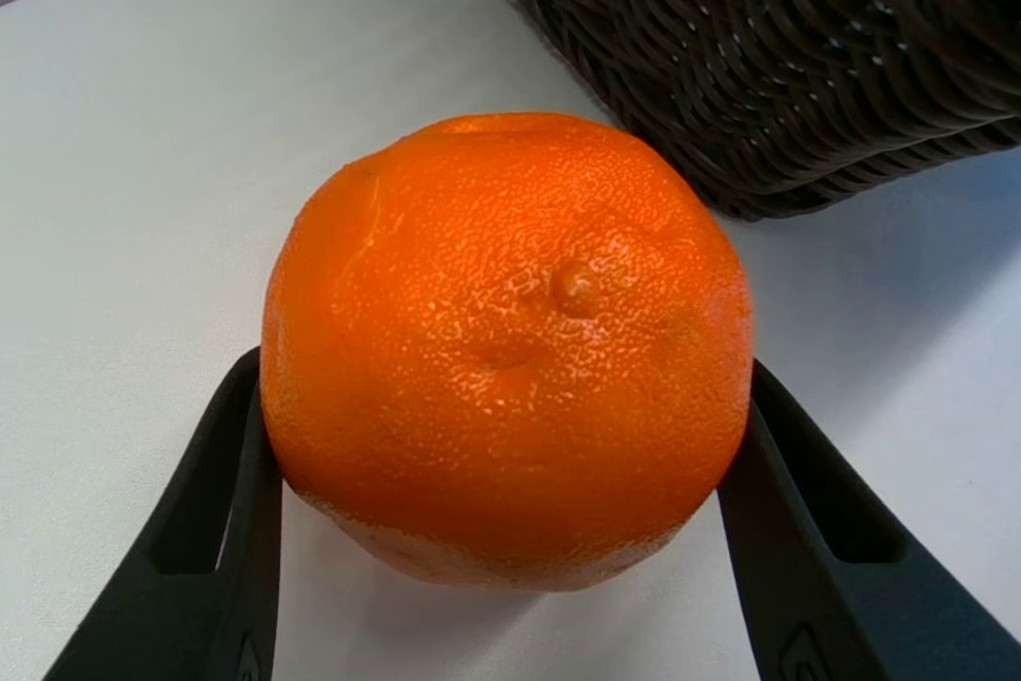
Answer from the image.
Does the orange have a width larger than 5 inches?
nope
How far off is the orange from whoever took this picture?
3.0 inches
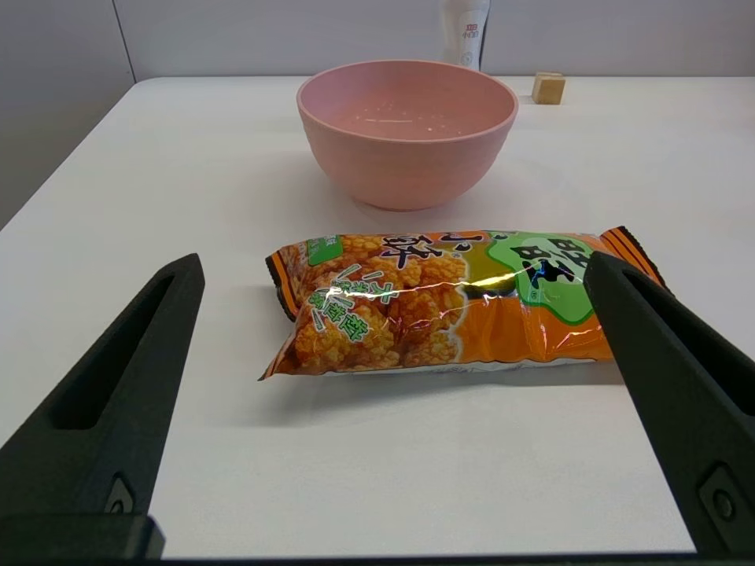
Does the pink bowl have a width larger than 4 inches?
yep
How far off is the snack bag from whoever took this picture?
9.2 inches
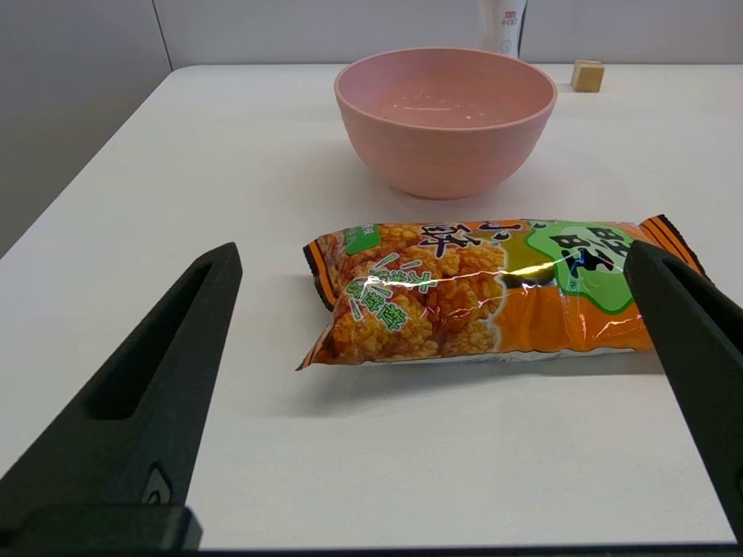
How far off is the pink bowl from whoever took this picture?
16.3 inches
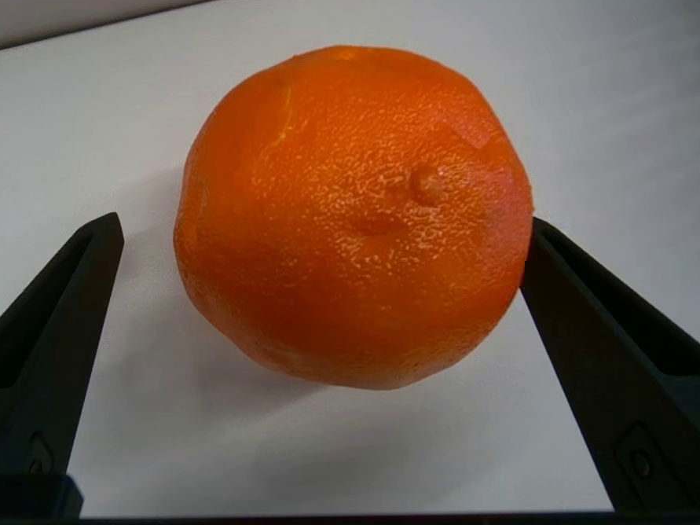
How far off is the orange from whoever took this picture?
3.1 inches
